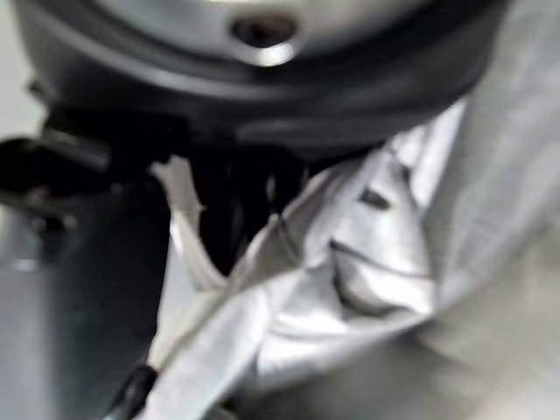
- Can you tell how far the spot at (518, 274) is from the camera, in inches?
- 5.1 inches
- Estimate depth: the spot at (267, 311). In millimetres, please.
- 87 millimetres
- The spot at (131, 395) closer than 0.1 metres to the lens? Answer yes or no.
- yes
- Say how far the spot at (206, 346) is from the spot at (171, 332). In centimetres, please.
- 1.9 centimetres
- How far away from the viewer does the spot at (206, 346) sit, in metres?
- 0.077 metres
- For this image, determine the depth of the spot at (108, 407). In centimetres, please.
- 6.6 centimetres
